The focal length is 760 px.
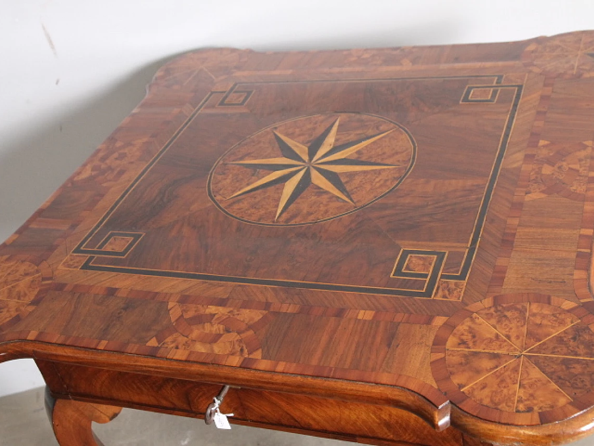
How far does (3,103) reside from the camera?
1.97 metres

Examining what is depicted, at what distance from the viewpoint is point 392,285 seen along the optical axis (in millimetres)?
1155

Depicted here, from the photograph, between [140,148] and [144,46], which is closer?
[140,148]

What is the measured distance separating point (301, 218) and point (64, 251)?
0.44 metres

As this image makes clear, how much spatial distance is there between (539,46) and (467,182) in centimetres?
55

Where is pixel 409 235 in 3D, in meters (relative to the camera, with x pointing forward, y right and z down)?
(1.25, 0.19, 0.02)

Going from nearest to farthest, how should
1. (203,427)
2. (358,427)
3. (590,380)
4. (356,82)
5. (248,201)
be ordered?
(590,380)
(358,427)
(248,201)
(356,82)
(203,427)

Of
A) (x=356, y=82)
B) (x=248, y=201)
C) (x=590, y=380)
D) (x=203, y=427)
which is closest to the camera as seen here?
(x=590, y=380)

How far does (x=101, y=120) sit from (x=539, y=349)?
146 cm

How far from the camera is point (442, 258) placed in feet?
3.89

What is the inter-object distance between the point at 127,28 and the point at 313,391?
4.13 ft

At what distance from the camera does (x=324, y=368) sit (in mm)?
1034

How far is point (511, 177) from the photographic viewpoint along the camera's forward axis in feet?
4.36

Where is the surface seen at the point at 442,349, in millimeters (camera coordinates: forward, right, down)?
(1021, 197, 170)

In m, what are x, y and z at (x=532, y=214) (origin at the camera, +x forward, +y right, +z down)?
(1.23, 0.38, -0.01)

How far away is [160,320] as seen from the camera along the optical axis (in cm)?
118

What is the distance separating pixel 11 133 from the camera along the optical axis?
2019mm

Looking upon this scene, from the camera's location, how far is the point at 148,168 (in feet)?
5.27

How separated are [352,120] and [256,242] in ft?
1.44

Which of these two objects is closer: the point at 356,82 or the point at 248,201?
the point at 248,201

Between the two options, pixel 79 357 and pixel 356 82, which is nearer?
pixel 79 357

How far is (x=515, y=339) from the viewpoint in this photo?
1.01 m

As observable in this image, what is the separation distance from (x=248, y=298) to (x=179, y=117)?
2.33ft
